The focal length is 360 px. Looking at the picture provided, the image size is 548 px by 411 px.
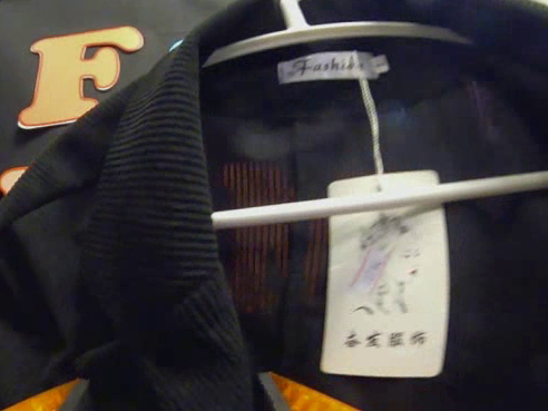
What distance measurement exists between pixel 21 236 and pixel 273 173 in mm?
127

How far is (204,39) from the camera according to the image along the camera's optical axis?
149 millimetres

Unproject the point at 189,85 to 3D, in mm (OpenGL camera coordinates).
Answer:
(-29, 51, -122)

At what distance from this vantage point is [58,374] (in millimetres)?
120

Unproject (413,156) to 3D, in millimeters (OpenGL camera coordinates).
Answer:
(60, 23, -140)

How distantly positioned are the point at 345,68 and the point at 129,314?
149 millimetres

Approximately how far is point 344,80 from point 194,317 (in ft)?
0.429

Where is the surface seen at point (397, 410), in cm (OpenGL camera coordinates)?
(6.1, -9.6, -12.5)

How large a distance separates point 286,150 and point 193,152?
5.5cm

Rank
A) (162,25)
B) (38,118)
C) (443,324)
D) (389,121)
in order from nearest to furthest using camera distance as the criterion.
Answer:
1. (443,324)
2. (389,121)
3. (38,118)
4. (162,25)

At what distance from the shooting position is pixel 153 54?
73.5cm

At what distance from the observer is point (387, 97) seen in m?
0.151

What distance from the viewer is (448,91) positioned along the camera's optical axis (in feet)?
0.463

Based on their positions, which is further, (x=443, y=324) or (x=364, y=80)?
(x=364, y=80)

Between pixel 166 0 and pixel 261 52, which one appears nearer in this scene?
pixel 261 52

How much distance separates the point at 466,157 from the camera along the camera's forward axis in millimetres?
132

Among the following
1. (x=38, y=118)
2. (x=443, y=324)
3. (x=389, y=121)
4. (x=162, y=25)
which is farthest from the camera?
(x=162, y=25)

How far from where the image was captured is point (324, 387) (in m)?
0.134

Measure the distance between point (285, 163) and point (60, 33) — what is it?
0.898m

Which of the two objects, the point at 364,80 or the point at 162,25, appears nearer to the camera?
the point at 364,80

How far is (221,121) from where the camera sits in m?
0.165

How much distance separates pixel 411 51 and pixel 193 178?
129mm

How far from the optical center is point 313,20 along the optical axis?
0.167m
